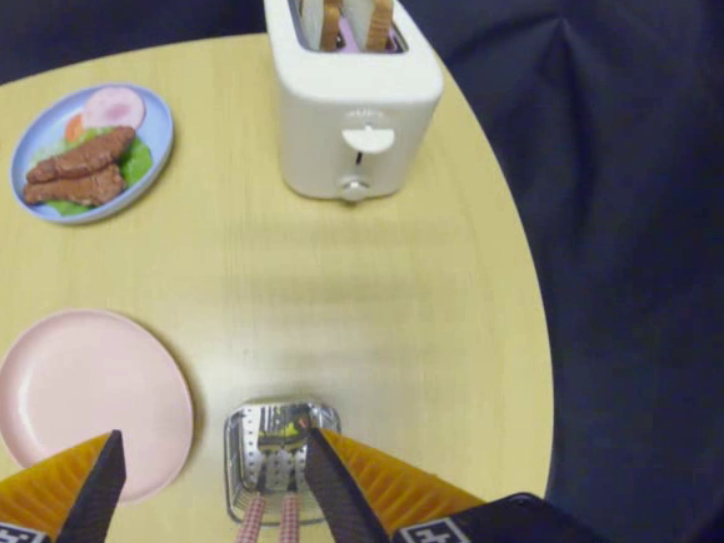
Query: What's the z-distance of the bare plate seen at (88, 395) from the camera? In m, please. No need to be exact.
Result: 0.28
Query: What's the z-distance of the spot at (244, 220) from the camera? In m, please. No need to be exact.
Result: 0.38
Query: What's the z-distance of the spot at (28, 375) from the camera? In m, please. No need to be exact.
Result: 0.27
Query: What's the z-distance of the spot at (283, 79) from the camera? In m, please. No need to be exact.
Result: 0.25
